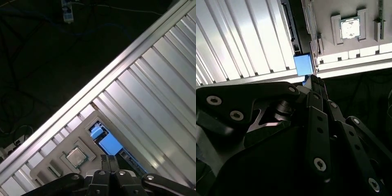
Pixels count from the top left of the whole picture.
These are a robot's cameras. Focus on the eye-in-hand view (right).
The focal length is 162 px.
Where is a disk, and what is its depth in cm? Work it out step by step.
Pixel: (302, 65)
Endpoints: (301, 55), (305, 75)
Size in the image = sqrt((305 - 301)**2 + (75 - 55)**2) = 20 px
True size ~ 2.6 cm
Depth = focal length * true size / size in the image = 162 * 2.6 / 20 = 21.1 cm
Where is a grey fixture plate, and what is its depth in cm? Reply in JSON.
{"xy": [328, 10], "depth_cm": 29.6}
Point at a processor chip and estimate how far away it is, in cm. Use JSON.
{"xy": [351, 28], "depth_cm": 30.0}
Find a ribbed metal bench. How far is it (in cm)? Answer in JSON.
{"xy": [235, 40], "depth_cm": 34.9}
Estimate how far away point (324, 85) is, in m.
0.156
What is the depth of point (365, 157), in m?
0.080
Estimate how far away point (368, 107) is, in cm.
140.4
